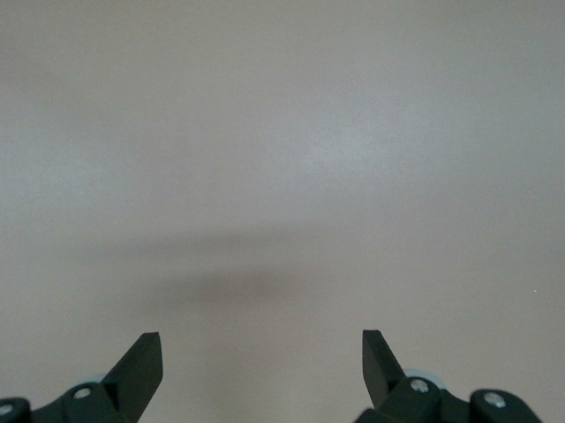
pixel 389,288 distance from lens: 590 mm
pixel 478,34 distance from viewpoint: 545 mm
pixel 33,22 distance from viewpoint: 572 mm
pixel 522,33 observed depth: 542 mm
how much farther pixel 138,293 is than pixel 117,379: 493 mm
pixel 353,166 distance from lens: 573 mm
